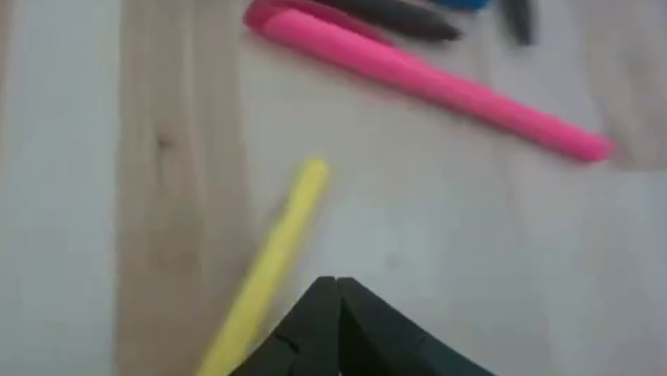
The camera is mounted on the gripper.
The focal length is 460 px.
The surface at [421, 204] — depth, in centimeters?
15.6 centimeters
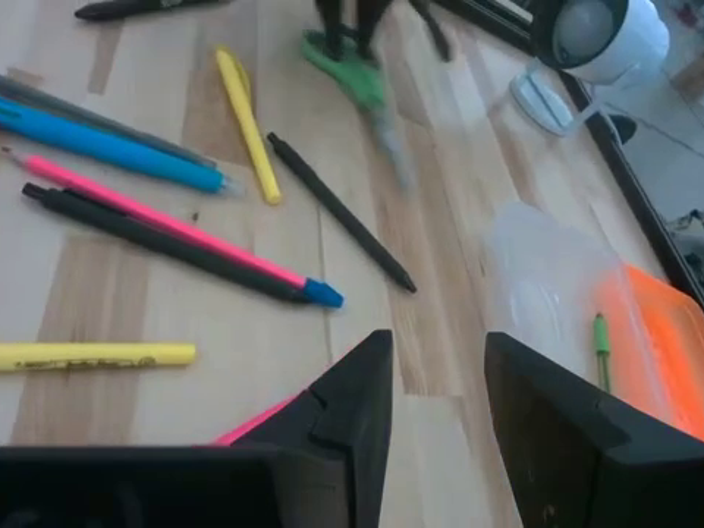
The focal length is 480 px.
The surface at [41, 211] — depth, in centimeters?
23.7 centimeters
